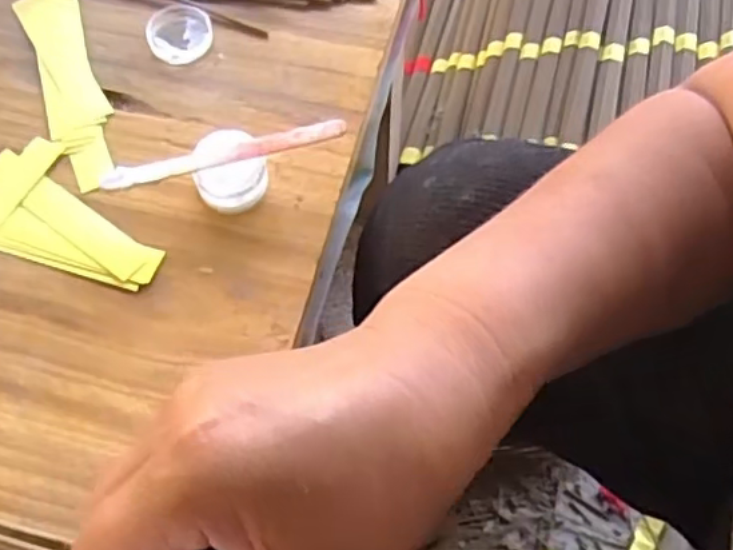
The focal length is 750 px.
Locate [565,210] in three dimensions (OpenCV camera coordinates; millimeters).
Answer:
(65, -21, 250)

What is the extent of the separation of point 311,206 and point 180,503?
242mm

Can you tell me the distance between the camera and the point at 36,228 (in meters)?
0.381

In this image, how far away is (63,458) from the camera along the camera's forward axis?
0.327 meters

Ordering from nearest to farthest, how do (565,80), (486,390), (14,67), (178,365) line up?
(486,390), (178,365), (14,67), (565,80)

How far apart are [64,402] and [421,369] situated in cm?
21.7

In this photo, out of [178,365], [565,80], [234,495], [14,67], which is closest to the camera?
[234,495]

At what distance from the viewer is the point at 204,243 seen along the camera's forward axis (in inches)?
14.86

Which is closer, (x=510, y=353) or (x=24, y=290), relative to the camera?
(x=510, y=353)

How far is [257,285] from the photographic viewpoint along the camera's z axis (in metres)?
0.369

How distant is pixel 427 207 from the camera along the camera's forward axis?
364 mm

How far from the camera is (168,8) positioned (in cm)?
44.6

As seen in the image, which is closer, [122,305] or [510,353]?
[510,353]

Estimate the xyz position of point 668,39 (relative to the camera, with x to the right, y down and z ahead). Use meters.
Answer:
(0.303, -0.237, 0.774)

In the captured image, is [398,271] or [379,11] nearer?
[398,271]

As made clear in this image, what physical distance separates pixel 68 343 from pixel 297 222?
0.415ft

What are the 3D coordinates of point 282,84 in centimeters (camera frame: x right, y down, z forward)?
(-4.8, -10.7, 42.2)

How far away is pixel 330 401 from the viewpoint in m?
0.179

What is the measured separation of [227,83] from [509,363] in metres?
0.284

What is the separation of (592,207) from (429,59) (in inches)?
27.89

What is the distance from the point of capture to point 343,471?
171mm

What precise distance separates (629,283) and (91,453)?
23.5cm

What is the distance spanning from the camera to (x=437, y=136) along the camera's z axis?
850 mm
